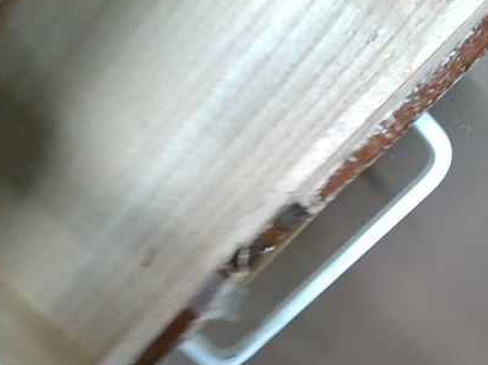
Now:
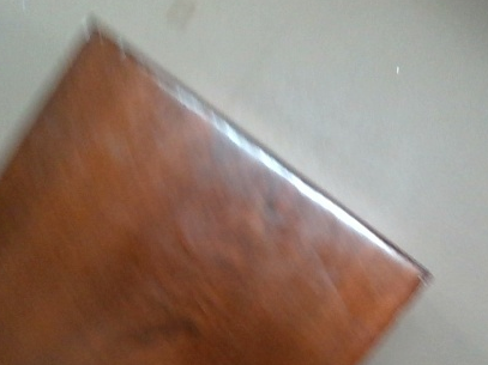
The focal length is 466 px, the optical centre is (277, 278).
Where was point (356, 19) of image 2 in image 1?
out of view
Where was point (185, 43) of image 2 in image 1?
out of view
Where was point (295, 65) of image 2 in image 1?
out of view
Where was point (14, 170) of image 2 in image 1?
out of view
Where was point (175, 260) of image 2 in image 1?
out of view
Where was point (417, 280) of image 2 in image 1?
out of view
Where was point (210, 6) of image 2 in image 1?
out of view
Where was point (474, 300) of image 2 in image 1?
out of view
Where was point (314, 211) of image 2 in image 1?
out of view
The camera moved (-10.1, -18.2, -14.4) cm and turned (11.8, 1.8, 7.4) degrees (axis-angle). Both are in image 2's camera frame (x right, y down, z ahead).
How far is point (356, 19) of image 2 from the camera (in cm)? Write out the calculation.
Match in image 1: out of view, so can't triangulate
Depth ~ 46.1 cm
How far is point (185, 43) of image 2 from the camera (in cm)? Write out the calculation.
Match in image 1: out of view, so can't triangulate
Depth ~ 47.4 cm
